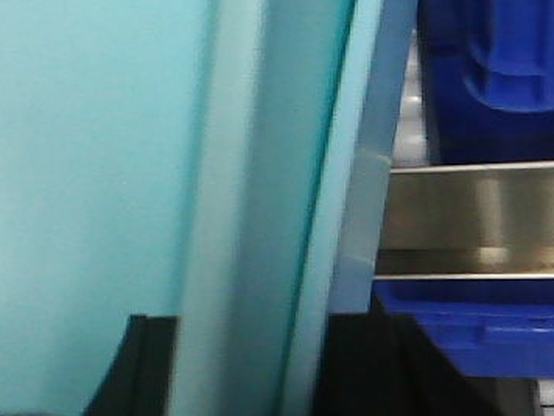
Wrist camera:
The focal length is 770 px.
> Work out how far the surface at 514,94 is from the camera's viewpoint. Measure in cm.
43.7 cm
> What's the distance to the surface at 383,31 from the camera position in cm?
12.4 cm
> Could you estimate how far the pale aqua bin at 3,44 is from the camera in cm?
19.5 cm
